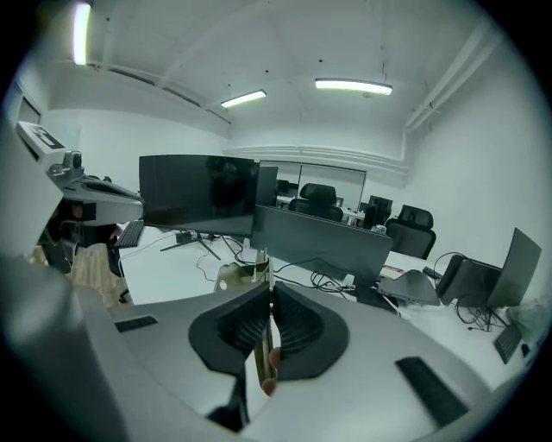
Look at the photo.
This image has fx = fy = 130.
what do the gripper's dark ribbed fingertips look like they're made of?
black rubber or plastic
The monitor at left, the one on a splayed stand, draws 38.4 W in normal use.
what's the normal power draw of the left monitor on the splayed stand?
38.4 W
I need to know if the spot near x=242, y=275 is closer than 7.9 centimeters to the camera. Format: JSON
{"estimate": false}
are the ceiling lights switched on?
yes, they're lit
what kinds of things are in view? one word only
electronics
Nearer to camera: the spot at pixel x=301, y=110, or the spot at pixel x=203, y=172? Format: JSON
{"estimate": "spot at pixel x=203, y=172"}
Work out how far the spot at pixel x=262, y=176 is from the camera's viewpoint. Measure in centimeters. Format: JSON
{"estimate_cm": 72}
